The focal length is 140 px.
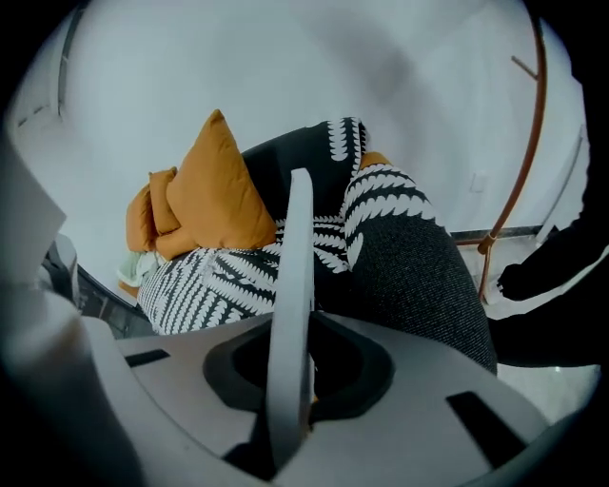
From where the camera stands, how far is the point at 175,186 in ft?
1.287

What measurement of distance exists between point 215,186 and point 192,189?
0.112 meters

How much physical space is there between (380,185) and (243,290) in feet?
1.309

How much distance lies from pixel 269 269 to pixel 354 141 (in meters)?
0.418

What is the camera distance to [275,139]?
412mm

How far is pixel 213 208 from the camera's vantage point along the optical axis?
1.196ft

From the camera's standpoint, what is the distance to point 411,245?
13.2cm

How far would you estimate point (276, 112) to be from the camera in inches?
14.46

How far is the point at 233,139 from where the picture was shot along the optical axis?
0.977 ft

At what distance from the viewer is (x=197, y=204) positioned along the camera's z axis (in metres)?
0.381

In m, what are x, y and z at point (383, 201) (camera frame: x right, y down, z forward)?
(0.117, -0.060, 0.195)

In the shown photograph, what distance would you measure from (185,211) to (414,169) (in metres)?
0.841

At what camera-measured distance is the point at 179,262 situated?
2.047ft

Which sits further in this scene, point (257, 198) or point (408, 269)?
point (257, 198)

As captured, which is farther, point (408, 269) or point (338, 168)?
point (338, 168)

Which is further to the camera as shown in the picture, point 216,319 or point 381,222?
point 216,319

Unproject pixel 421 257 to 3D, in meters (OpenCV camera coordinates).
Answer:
(0.114, 0.016, 0.119)
